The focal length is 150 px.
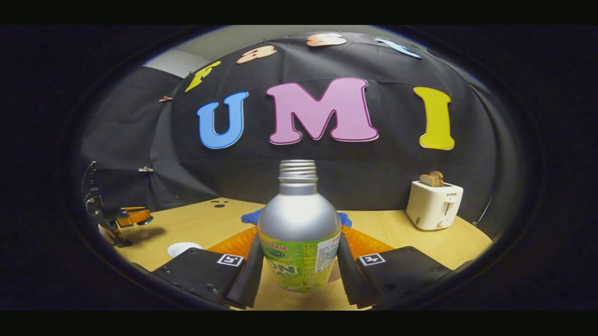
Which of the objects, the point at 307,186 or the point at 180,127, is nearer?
the point at 307,186

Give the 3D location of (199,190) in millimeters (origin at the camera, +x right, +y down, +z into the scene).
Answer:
(-526, 110, 647)

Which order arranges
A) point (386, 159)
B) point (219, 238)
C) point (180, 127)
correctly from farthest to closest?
point (180, 127)
point (386, 159)
point (219, 238)

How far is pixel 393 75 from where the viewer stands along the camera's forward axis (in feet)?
1.16

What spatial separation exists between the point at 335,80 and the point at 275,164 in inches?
16.70

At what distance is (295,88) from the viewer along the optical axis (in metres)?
0.46

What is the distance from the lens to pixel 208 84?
480 mm

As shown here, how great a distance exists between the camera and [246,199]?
2.180 feet

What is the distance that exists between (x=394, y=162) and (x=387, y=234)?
279 mm

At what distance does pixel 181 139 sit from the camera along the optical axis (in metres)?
0.58

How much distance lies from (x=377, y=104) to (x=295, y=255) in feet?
1.75

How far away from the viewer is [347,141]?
0.47 metres

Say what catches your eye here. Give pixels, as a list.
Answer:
- water bottle [299,233]

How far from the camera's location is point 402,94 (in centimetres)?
36.7

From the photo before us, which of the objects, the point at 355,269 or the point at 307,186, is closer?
the point at 355,269

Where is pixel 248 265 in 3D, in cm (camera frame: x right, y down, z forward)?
(-3.2, 6.7, 7.2)

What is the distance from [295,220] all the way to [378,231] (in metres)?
0.41

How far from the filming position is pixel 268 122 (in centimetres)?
52.0
